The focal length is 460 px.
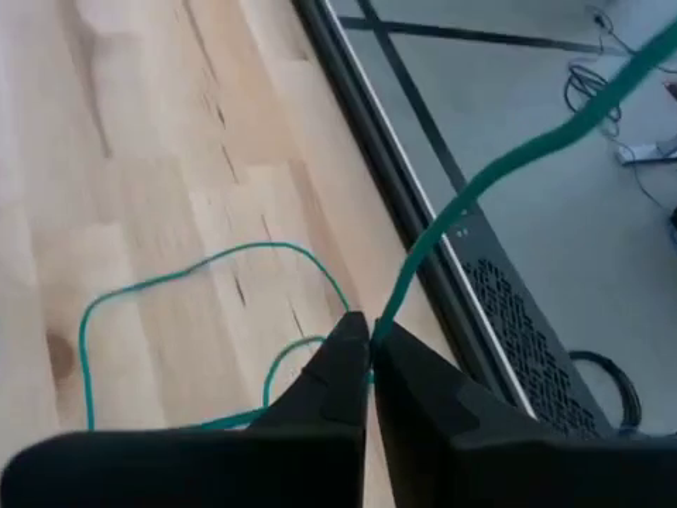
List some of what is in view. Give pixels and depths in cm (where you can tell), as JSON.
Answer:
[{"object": "table", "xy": [216, 273], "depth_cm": 26.7}, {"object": "teal cord", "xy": [395, 298]}]

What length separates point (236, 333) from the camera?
0.838 ft

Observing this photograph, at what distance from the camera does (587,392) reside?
0.579 metres

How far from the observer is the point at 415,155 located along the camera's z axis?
60.40 inches

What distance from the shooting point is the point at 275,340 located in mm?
262

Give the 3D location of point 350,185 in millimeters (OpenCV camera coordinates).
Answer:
(9, -51, 340)

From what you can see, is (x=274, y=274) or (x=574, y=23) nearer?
(x=274, y=274)

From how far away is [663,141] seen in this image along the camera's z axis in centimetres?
228.7

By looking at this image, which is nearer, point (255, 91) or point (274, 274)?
point (274, 274)

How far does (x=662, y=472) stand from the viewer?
0.036 metres

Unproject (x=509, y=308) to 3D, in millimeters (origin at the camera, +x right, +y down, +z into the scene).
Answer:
(221, 70, 593)

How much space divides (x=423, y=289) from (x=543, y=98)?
2.045 meters

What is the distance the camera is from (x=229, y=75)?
1.125 feet

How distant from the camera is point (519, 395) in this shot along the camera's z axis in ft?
0.936

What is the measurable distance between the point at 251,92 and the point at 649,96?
2849 mm

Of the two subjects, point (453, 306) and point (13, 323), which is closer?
point (13, 323)

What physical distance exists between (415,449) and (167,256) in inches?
8.69

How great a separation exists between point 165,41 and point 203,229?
160 millimetres
